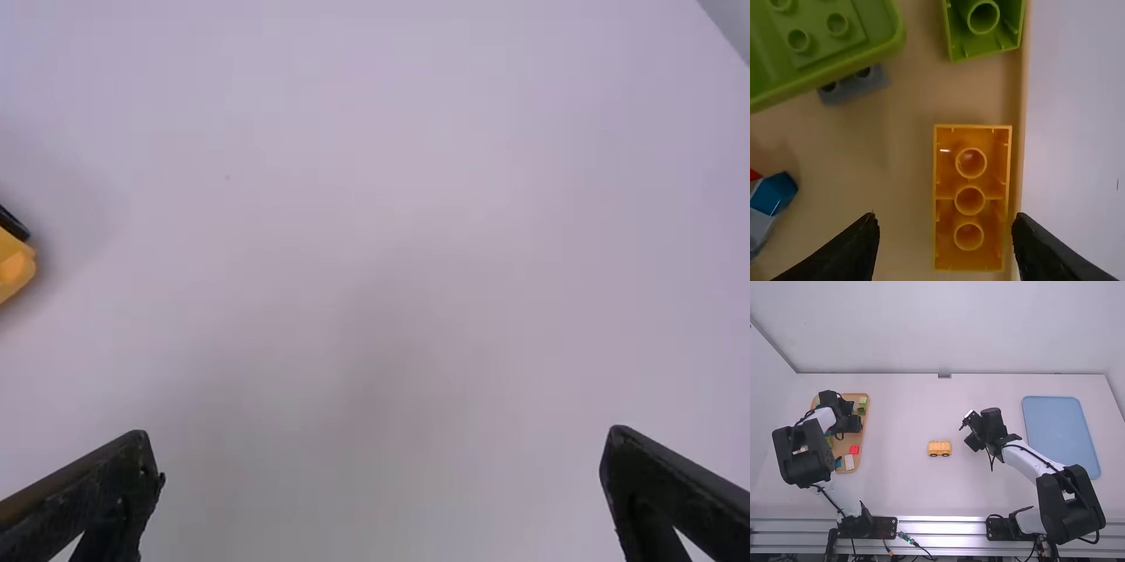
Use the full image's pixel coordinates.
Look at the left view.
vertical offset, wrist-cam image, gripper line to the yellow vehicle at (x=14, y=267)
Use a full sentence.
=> The TCP, moving up or down in the tool frame to center on the yellow vehicle at (x=14, y=267), needs to go 17mm up.
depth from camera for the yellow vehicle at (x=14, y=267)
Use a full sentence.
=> The yellow vehicle at (x=14, y=267) has a depth from the camera of 138mm.
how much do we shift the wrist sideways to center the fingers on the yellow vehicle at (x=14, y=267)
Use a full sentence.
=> Measured sideways from the fingers, the position of the yellow vehicle at (x=14, y=267) is 111mm left.
